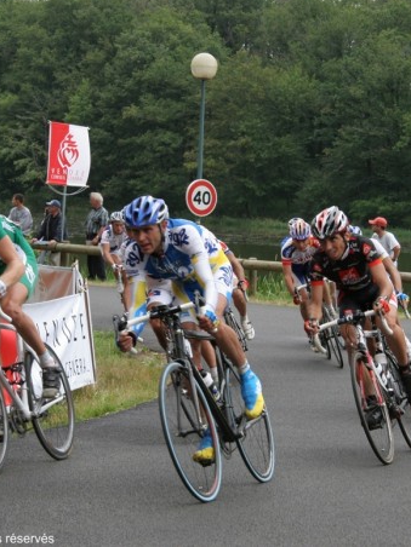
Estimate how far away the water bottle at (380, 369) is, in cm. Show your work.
Edges: (379, 353), (385, 386)
Physical span ≈ 24.8 cm
Span in pixels = sqrt((385 - 379)^2 + (386 - 353)^2) = 34 px
Focal length ≈ 1210 px
Depth = focal length * physical span / span in pixels = 1210 * 24.8 / 34 = 882.6 cm
